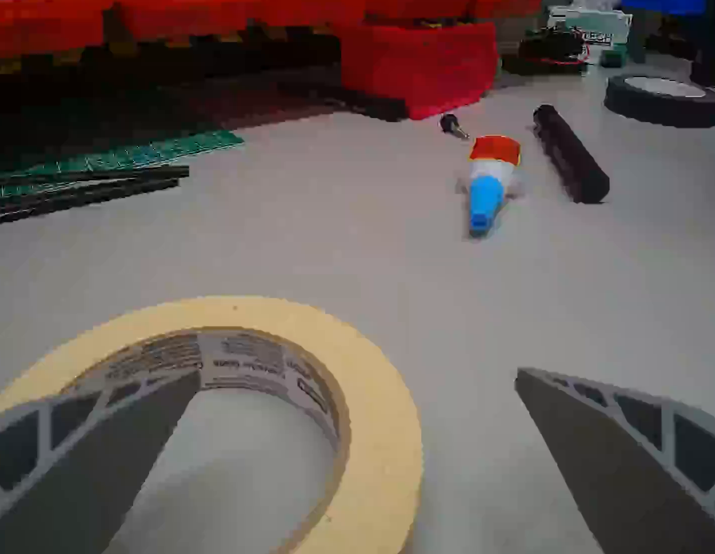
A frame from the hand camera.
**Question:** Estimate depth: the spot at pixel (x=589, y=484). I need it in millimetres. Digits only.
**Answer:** 86

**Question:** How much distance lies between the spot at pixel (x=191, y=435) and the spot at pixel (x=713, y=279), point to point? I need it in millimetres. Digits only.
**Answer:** 232

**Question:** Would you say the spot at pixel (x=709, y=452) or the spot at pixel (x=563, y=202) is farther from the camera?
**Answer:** spot at pixel (x=563, y=202)

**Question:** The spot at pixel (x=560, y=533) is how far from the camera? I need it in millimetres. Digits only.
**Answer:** 120

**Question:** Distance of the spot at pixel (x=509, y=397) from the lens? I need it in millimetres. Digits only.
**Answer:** 159

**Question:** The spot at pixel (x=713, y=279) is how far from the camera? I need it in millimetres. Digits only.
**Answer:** 213

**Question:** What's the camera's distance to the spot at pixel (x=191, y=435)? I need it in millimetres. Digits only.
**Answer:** 147

